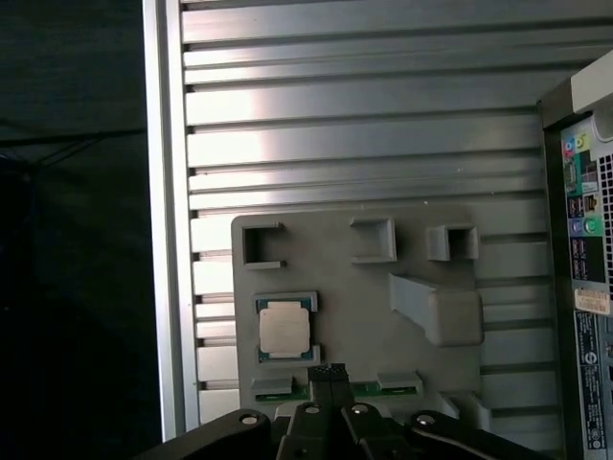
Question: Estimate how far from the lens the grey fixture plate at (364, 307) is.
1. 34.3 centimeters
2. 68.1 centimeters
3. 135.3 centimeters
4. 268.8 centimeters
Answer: 1.

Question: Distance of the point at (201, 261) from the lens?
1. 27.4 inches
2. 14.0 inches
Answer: 2.

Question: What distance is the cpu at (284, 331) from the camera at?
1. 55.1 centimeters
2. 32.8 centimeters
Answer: 2.

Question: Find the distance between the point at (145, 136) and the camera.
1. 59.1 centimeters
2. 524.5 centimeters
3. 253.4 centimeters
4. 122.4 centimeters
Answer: 4.

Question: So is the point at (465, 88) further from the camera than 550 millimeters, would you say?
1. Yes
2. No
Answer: 2.

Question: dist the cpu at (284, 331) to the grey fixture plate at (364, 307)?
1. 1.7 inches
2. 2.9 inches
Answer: 2.

